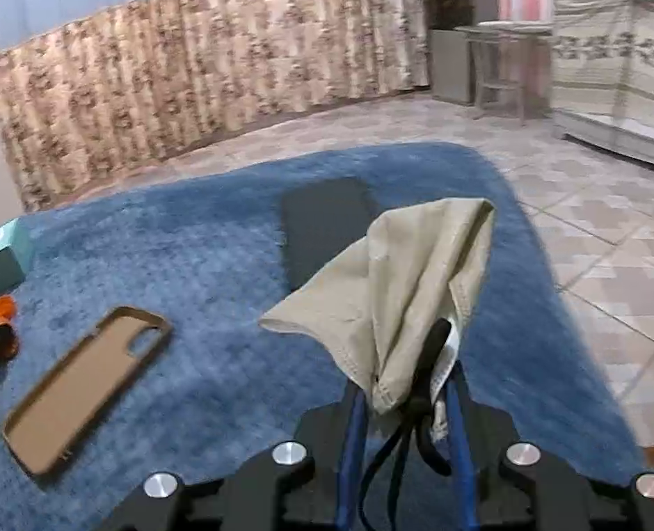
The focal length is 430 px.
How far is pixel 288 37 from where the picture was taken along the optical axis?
7.759 feet

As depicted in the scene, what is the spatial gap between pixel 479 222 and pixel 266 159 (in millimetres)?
2068

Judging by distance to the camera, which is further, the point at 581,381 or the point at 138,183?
the point at 138,183

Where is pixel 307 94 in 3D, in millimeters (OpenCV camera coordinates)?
(-156, -1090, 2617)

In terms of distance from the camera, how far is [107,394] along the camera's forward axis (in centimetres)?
24.0

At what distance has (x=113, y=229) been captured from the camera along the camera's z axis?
17.19 inches

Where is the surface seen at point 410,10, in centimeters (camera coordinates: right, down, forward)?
(50.5, -174.9, 252.1)

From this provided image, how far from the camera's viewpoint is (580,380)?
0.20 metres

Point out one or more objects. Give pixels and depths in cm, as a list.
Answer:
- blanket [194,306]: 31.1 cm
- beige face mask [403,278]: 12.5 cm

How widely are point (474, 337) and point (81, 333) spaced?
298 millimetres

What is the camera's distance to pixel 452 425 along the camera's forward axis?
0.281ft

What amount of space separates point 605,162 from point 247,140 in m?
1.93

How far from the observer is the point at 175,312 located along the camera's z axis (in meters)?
0.31

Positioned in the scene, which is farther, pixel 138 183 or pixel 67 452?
pixel 138 183

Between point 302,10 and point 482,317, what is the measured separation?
261.3cm

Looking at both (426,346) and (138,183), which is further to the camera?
(138,183)

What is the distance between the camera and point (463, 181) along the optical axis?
15.35 inches

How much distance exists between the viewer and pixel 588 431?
17.1cm
